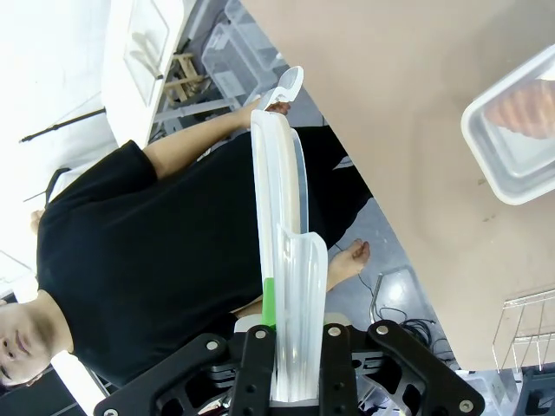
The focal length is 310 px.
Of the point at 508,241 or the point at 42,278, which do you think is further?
the point at 42,278

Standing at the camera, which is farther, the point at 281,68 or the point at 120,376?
the point at 281,68

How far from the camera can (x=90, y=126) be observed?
2.10m

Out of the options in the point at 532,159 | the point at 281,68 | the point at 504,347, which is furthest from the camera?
the point at 281,68

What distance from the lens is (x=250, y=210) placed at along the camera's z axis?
56.0cm

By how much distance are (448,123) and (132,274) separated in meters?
0.53

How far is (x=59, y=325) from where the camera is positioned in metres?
0.42

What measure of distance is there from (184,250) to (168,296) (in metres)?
0.08

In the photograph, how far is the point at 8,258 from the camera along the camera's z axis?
2.78m

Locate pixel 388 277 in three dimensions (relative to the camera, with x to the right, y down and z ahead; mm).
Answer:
(655, 407, 1744)

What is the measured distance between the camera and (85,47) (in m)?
1.44

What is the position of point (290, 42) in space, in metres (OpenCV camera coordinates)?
(0.023, -0.300, 0.513)

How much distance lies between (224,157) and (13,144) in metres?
2.10

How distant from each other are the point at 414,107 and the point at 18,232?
3.64 m

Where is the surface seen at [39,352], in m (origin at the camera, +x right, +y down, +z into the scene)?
(-0.387, 0.234, 0.366)

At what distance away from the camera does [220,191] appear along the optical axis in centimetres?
55.0

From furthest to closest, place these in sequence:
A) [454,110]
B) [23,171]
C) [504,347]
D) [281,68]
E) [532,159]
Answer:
[23,171] → [281,68] → [504,347] → [454,110] → [532,159]

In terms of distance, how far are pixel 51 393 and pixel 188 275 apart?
453.5cm

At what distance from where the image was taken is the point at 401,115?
0.43m

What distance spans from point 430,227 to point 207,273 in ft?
1.23

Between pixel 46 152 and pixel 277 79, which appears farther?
pixel 46 152

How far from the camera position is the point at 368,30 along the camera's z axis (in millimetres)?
400

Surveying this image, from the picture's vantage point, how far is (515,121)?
28.2 centimetres
